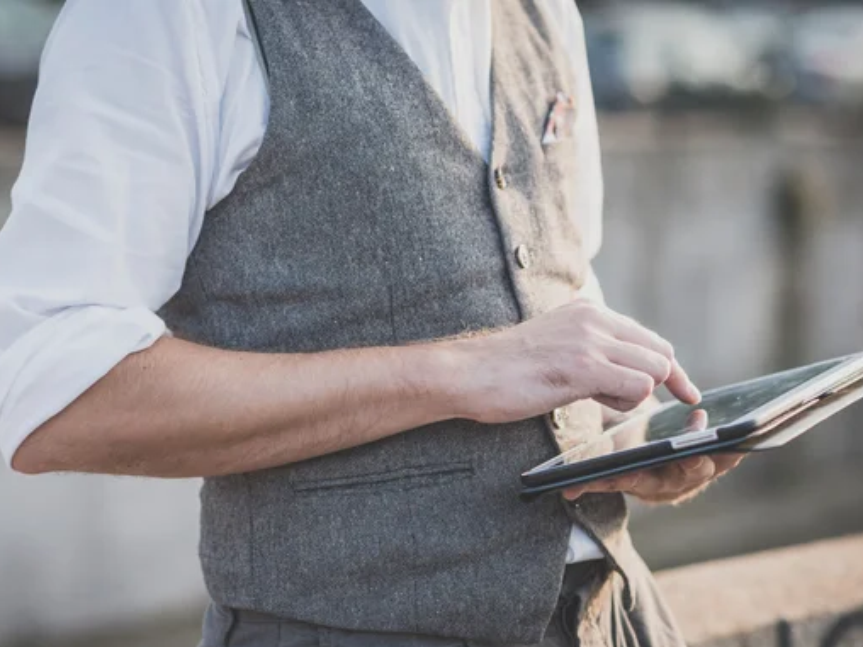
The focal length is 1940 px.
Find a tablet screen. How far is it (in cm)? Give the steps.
Position in the image: (695, 416)
Opposite edges: (532, 471), (845, 359)
Size in the image = √((845 - 532)² + (471 - 359)²) = 332 px
Actual size ≈ 19.0 cm
Depth = focal length × actual size / size in the image = 1940 × 19.0 / 332 = 111.0 cm
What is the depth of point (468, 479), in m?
1.042
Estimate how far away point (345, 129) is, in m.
1.030
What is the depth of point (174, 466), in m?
1.017
